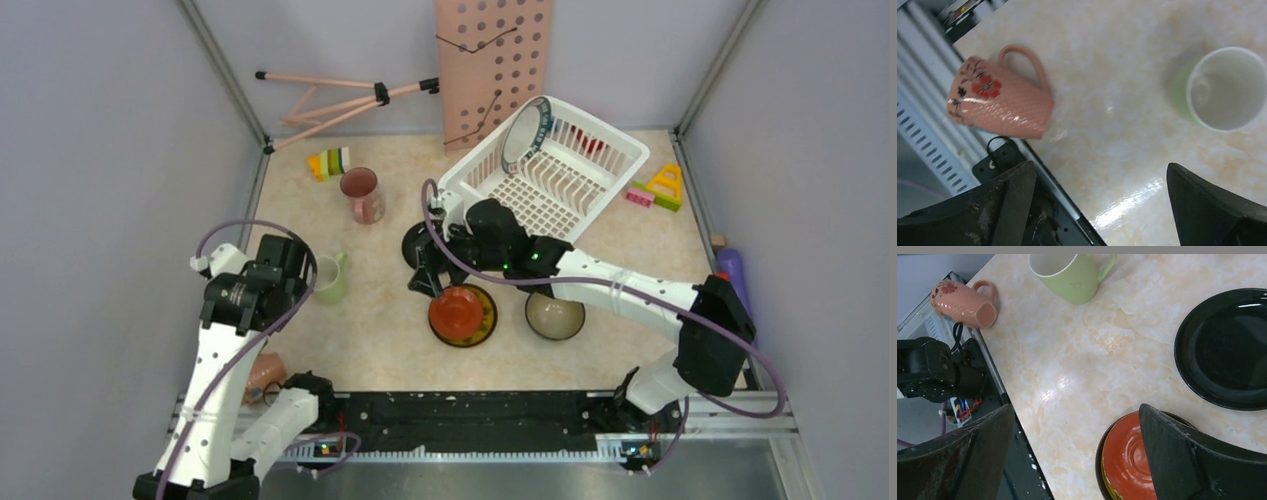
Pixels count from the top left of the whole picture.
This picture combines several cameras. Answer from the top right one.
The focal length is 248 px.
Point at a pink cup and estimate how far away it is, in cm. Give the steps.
Location: (998, 100)
Edge pixels: (956, 75), (1054, 102)
Apparent span = √((1054 - 956)² + (102 - 75)²) = 102 px
Real span ≈ 10.4 cm
Depth = focal length × real span / apparent span = 248 × 10.4 / 102 = 25.3 cm
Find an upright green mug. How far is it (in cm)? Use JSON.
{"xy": [1227, 88], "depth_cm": 31.0}
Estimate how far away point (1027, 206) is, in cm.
13.5
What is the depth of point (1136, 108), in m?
0.337
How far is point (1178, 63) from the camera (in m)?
0.327
